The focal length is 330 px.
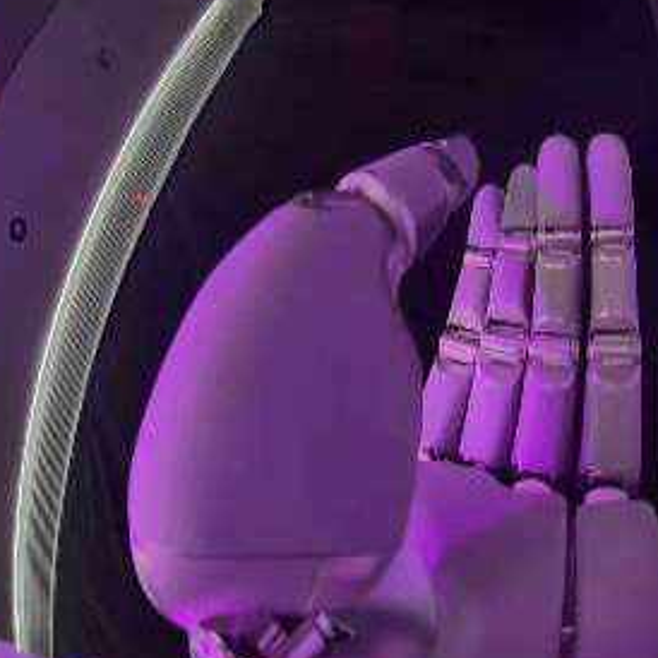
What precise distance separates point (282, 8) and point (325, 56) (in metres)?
0.50

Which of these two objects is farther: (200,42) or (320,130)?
(200,42)

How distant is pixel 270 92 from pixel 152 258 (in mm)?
734

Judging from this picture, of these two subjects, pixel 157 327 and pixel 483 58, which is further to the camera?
pixel 157 327

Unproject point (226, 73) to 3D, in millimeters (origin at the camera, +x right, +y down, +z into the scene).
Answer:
(-508, -905, 1266)

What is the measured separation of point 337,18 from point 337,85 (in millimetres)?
297

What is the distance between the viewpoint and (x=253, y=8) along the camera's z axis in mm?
1276

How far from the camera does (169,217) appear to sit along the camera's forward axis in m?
1.26

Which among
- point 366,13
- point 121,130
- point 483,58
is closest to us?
point 483,58

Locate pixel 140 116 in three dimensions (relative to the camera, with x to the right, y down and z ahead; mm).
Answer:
(-910, -733, 1249)

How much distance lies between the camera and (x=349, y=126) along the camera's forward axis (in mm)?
831

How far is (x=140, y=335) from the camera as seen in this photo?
1246 millimetres

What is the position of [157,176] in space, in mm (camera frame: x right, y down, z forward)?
(-827, -533, 1356)

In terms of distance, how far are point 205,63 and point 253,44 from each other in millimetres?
266

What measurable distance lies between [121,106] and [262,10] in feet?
2.50

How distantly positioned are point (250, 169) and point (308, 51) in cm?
40.8

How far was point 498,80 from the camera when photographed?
23.73 inches

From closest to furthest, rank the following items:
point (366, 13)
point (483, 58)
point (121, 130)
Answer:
1. point (483, 58)
2. point (366, 13)
3. point (121, 130)

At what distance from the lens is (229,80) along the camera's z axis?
1.24 meters

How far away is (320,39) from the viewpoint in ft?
3.18

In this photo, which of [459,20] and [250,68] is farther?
[250,68]

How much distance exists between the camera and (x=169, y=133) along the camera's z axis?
4.331 feet

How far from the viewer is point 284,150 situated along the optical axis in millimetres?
955
